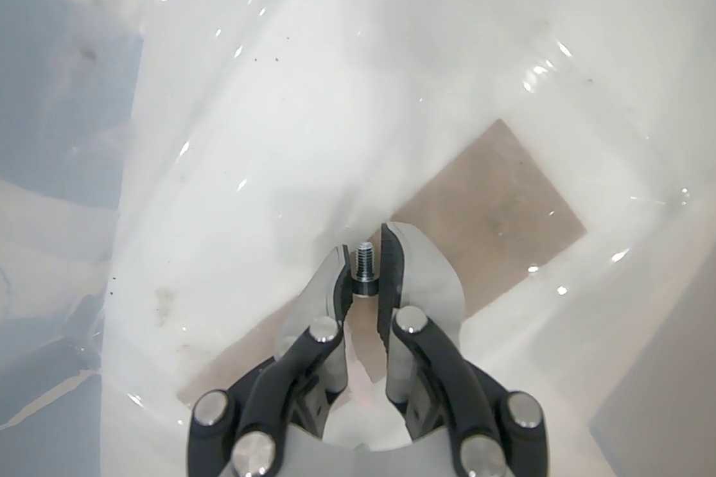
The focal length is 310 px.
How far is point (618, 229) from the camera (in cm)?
11.8
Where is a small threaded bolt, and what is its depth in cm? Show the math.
Location: (364, 284)
Endpoints: (365, 242), (365, 296)
Size in pixels = 296 − 242 = 54 px
Actual size ≈ 2.1 cm
Distance = focal length × actual size ÷ size in pixels = 310 × 2.1 ÷ 54 = 12.1 cm
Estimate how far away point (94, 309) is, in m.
0.15
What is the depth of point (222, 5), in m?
0.11
